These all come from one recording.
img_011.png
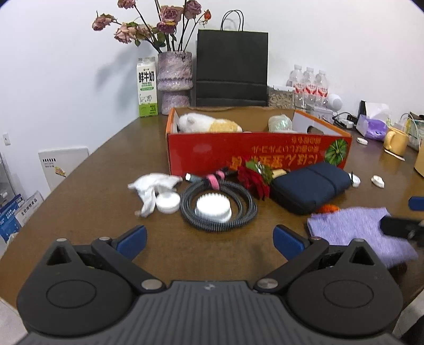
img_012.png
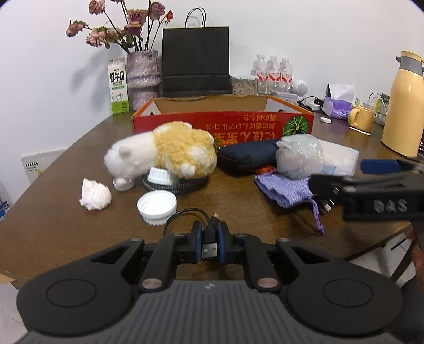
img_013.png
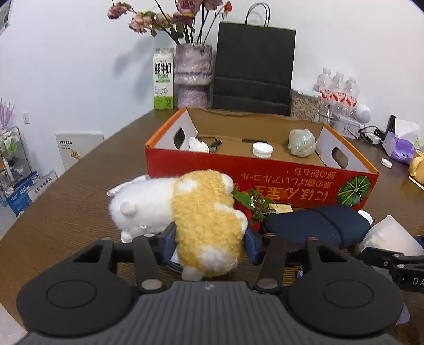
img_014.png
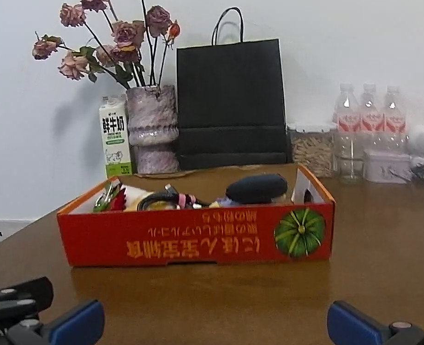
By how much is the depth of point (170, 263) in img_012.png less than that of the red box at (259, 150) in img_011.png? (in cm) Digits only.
20.8

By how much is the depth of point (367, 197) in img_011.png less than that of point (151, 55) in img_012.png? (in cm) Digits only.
36.6

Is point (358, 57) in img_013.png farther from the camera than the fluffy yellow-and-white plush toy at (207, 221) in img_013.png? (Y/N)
Y

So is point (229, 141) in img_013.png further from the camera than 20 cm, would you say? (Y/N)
Y

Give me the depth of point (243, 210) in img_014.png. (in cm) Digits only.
36.9

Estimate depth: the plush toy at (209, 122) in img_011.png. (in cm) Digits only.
35.6

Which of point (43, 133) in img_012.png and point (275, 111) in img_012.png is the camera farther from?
point (43, 133) in img_012.png

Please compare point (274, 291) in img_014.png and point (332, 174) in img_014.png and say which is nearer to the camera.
point (274, 291) in img_014.png

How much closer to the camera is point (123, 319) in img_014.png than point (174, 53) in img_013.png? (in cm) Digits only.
30.1

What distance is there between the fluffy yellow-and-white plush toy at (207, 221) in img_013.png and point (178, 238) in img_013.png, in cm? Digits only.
2.3

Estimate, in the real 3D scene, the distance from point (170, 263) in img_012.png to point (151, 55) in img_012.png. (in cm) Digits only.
75.9

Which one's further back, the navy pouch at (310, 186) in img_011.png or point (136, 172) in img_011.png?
point (136, 172) in img_011.png

